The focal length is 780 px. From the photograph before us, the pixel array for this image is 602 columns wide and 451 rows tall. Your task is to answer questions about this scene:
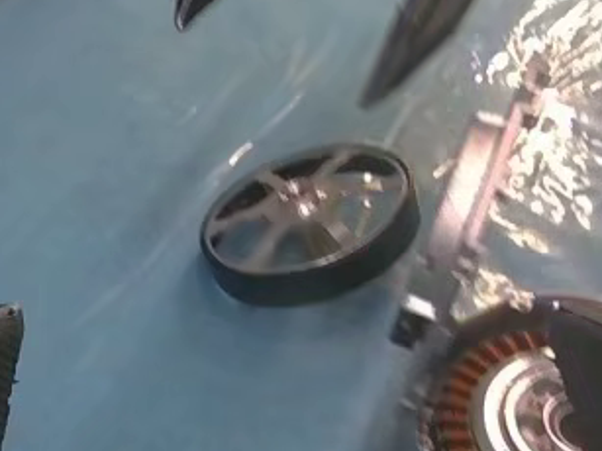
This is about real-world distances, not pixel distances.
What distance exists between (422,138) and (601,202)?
0.08m

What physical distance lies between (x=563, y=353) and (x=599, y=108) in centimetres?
31.8

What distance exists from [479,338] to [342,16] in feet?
0.98

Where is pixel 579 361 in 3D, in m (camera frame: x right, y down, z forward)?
(0.033, 0.017, 0.097)

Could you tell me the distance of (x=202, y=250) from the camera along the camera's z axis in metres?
0.31

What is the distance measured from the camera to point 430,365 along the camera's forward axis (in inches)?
8.83

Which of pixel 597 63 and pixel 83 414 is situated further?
pixel 597 63

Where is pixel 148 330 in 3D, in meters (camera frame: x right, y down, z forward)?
(-0.056, 0.039, 0.277)

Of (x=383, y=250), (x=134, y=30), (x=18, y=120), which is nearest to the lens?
(x=383, y=250)

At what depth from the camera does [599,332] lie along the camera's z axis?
0.306 ft

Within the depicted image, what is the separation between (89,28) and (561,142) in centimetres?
29.3

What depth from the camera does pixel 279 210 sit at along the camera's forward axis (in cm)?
30.2

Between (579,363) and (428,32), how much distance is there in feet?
0.59

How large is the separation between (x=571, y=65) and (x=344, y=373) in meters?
0.25

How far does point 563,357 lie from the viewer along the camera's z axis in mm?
100

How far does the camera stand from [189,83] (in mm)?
424

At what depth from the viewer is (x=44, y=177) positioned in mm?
356

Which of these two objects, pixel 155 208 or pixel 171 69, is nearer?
pixel 155 208

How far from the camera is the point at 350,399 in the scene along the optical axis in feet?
0.83

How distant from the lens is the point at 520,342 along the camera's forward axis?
0.23 metres

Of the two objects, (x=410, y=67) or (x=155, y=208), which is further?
(x=155, y=208)

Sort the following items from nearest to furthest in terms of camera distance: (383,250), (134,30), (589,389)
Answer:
(589,389) → (383,250) → (134,30)

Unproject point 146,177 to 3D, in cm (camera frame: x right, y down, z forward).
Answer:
(-7.2, -2.2, 35.4)
